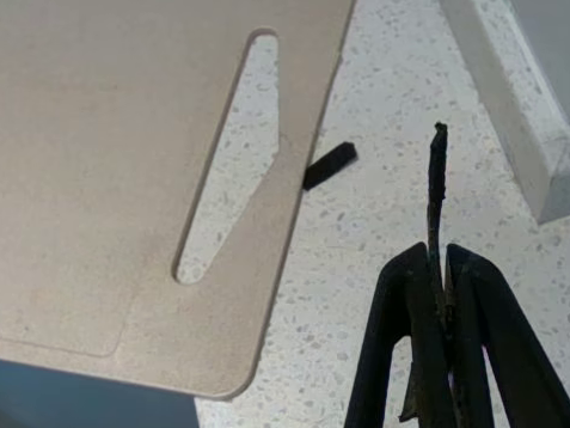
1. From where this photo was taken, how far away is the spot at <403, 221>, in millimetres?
Roughly 354 millimetres from the viewpoint.
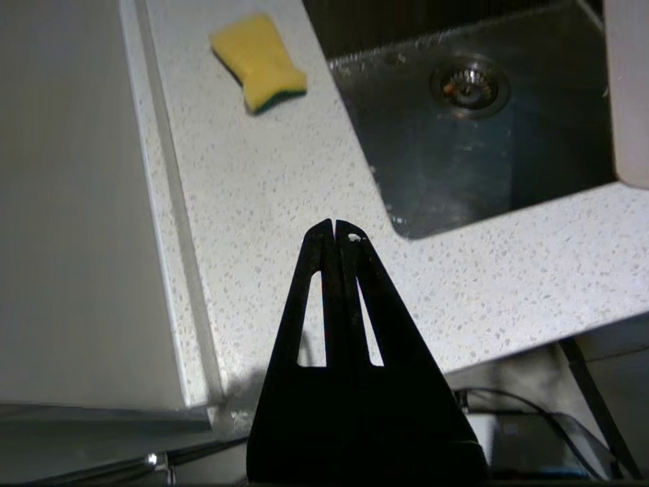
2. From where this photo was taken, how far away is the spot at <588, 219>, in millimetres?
Roughly 352 millimetres from the viewpoint.
